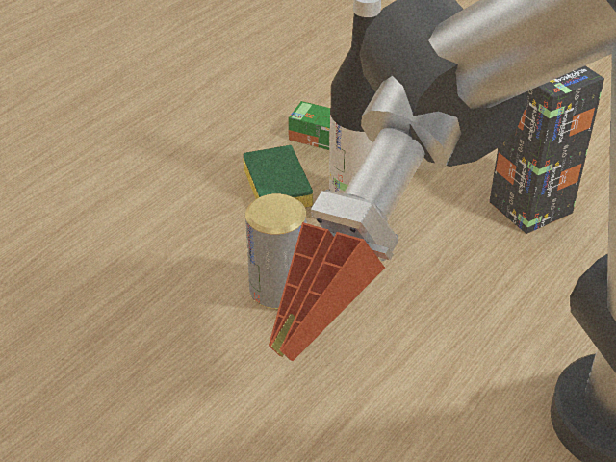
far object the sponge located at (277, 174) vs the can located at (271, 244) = sponge
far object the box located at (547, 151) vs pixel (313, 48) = pixel (313, 48)
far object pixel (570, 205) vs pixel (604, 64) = pixel (604, 64)
